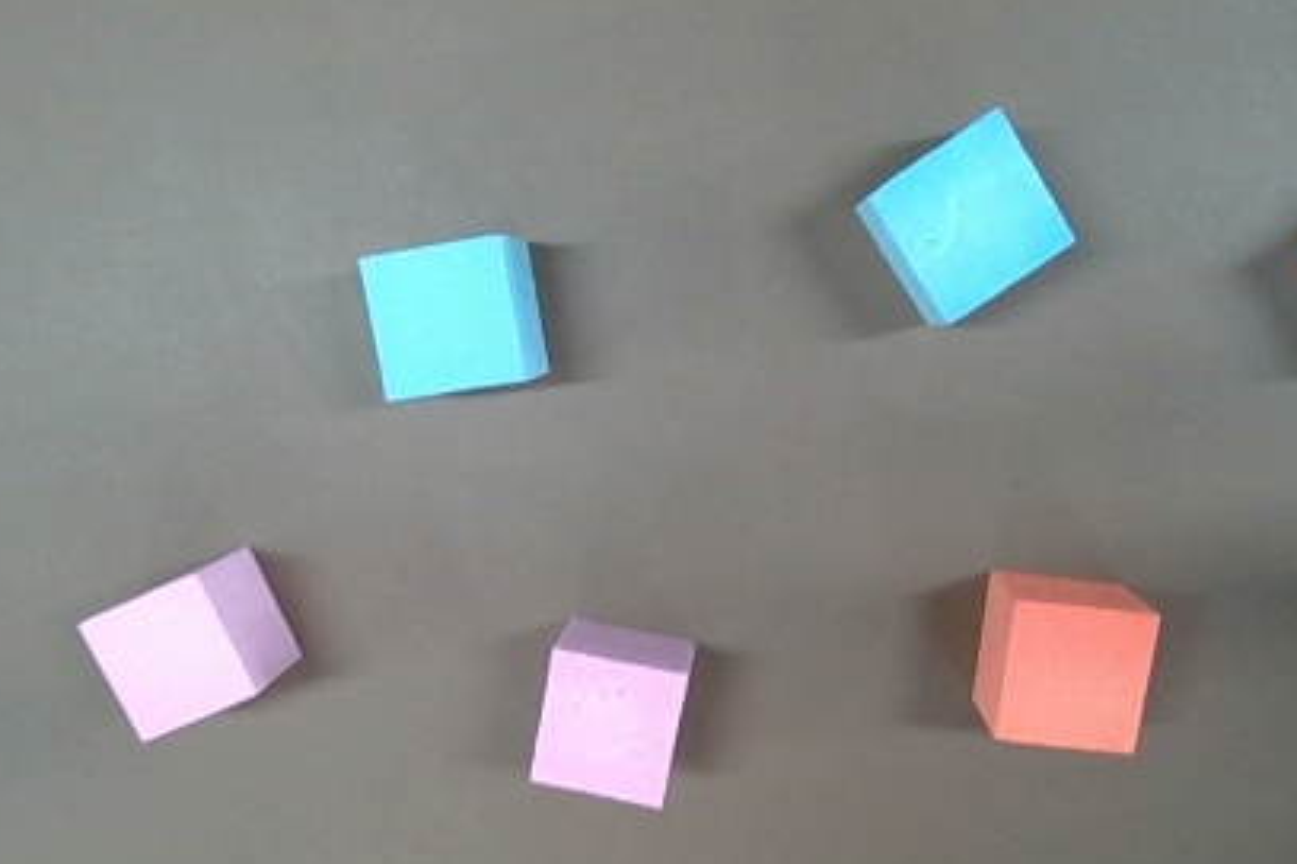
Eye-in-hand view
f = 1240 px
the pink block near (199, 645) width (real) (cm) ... 8.1
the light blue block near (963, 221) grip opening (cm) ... 6.5
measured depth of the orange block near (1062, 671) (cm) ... 51.7
